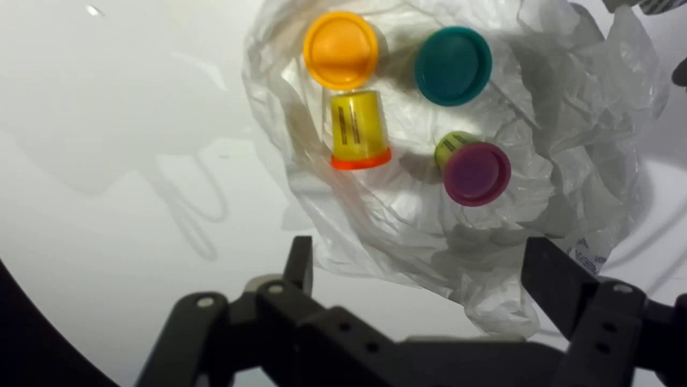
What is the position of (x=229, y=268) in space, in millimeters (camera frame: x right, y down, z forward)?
(-129, 82, 442)

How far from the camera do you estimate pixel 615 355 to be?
8.2 cm

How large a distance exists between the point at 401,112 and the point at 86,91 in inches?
11.07

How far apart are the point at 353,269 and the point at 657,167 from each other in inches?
11.00

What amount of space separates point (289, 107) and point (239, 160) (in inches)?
3.53

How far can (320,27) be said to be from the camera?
26.1cm

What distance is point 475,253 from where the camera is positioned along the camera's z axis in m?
0.374

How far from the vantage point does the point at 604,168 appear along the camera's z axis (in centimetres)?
32.3

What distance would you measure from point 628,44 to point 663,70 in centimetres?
6.2

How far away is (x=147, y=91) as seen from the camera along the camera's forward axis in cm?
34.8

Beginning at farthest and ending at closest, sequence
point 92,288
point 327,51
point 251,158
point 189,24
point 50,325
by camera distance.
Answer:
point 50,325 → point 92,288 → point 251,158 → point 189,24 → point 327,51

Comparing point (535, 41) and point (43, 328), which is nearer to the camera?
point (535, 41)

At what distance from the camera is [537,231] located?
365 mm

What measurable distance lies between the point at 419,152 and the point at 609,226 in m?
0.166

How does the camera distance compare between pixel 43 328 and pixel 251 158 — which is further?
pixel 43 328

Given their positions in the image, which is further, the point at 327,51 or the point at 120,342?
the point at 120,342

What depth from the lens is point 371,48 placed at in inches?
10.42

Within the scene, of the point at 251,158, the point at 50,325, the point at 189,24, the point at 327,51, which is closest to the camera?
the point at 327,51

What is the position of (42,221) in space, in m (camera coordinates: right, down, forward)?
(-0.331, 0.028, 0.432)

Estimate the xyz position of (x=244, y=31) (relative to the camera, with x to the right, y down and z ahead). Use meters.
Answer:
(-0.081, -0.132, 0.317)

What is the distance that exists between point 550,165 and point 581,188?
32 millimetres

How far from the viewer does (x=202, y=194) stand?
39.6cm

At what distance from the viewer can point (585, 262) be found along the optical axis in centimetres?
32.4
